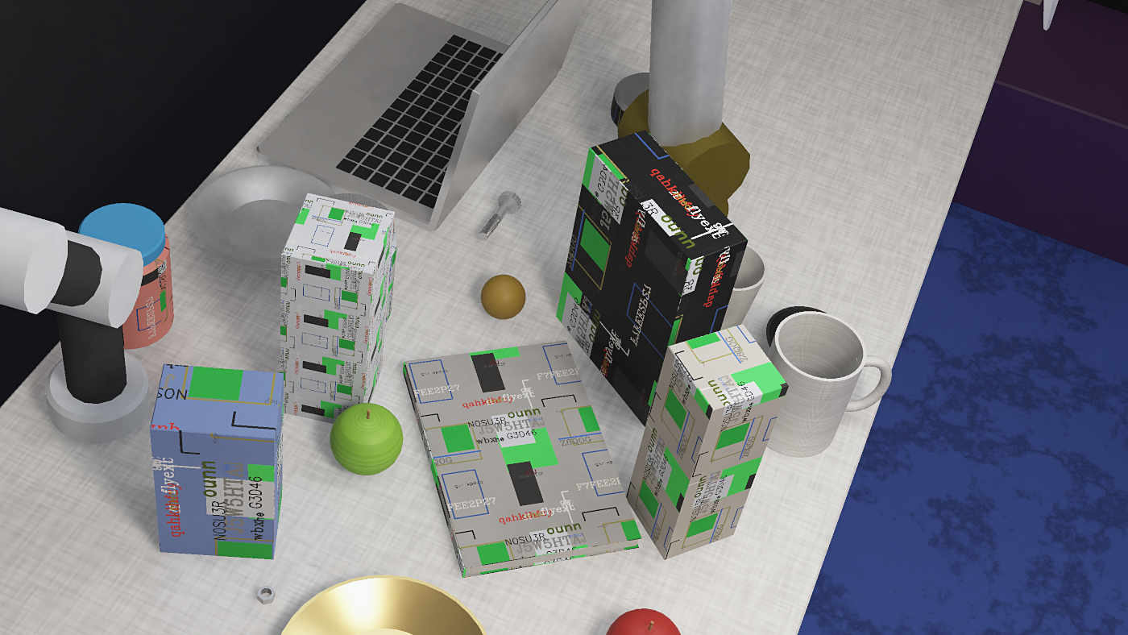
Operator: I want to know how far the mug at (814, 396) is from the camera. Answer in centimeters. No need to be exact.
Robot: 139 centimetres
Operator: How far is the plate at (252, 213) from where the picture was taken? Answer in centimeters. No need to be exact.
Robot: 156 centimetres
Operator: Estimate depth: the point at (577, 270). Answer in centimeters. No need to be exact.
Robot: 146 centimetres
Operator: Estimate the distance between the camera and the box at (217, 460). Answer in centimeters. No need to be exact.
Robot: 120 centimetres
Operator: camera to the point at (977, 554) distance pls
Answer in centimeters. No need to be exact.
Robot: 259 centimetres
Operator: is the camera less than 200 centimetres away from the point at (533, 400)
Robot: Yes
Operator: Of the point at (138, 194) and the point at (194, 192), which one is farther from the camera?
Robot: The point at (138, 194)
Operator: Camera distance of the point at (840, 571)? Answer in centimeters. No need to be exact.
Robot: 253 centimetres
